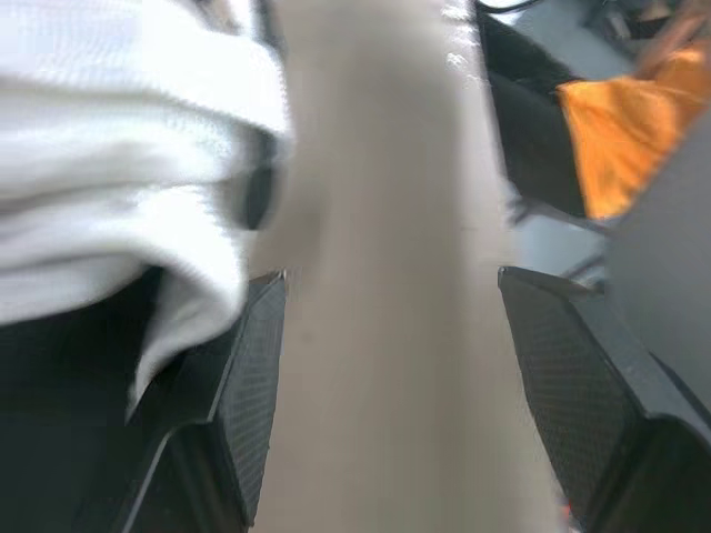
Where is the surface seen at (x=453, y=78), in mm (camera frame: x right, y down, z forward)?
(56, -107, 254)

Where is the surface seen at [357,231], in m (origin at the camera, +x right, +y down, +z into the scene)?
(0.000, -0.011, 0.161)

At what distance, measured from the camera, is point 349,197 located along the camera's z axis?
0.168 m

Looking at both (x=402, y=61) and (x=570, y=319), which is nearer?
(x=570, y=319)

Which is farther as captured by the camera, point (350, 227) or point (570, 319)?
point (350, 227)

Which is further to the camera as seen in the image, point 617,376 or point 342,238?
point 342,238

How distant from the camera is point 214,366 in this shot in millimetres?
62

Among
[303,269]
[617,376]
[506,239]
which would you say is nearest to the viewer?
[617,376]

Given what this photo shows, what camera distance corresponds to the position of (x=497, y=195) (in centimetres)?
21.5

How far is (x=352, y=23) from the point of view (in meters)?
0.231

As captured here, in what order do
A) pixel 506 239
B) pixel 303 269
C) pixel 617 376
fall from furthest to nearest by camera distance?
1. pixel 506 239
2. pixel 303 269
3. pixel 617 376

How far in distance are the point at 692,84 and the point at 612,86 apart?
14.0 centimetres

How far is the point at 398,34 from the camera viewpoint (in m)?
0.248

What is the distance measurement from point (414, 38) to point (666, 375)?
0.244m

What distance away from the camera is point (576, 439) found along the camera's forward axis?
70 mm

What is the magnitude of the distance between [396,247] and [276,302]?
0.289 ft

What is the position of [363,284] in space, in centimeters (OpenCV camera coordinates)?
(0.2, 0.8, 15.1)

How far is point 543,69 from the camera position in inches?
34.77

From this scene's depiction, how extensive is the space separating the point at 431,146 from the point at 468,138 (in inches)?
1.21

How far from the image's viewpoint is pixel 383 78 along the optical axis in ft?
0.721

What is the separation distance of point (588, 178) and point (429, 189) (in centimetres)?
76.0

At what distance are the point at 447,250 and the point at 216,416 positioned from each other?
136 mm

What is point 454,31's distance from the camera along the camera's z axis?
0.287 metres
